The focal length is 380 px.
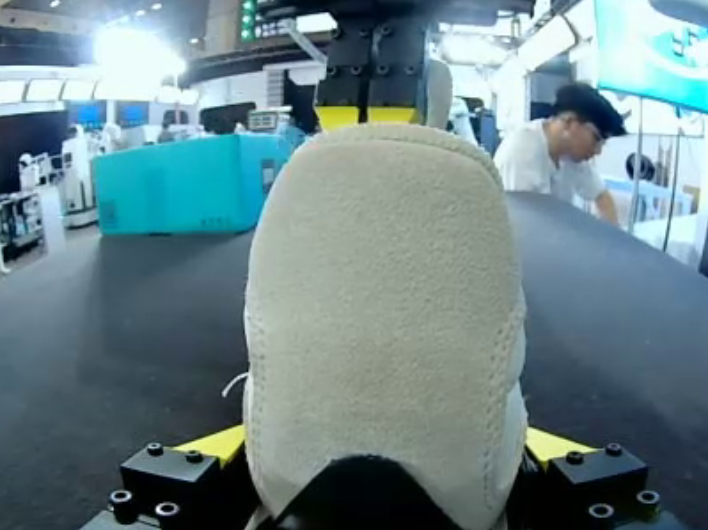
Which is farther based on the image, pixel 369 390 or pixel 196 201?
pixel 196 201

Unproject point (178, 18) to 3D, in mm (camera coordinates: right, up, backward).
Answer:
(-3174, 4336, -5021)

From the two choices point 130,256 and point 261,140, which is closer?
point 130,256

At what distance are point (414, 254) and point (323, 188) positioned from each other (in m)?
0.022

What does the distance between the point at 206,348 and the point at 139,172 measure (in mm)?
419

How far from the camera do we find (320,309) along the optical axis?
6.9 centimetres

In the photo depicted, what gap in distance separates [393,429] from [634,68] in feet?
5.336

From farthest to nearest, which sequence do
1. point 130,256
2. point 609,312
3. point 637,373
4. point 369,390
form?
point 130,256 → point 609,312 → point 637,373 → point 369,390

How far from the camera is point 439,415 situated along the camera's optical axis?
6.2 centimetres

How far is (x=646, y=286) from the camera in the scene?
12.45 inches

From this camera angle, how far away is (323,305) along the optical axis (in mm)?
69

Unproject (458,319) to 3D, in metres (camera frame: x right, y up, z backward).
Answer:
(0.019, -0.010, -0.065)

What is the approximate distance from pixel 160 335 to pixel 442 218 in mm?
236

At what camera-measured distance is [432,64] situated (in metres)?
0.150

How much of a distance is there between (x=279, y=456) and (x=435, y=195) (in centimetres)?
5.9

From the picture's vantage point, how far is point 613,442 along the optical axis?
0.424ft

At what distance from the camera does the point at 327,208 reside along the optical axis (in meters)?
0.071

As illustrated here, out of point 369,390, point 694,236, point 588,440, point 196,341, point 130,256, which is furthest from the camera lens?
point 694,236

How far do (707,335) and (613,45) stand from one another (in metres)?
1.422

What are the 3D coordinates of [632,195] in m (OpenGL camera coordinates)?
(1.655, 0.446, -1.776)

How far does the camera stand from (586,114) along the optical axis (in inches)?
37.08

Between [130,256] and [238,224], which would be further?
[238,224]

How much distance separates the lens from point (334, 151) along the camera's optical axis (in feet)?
0.239
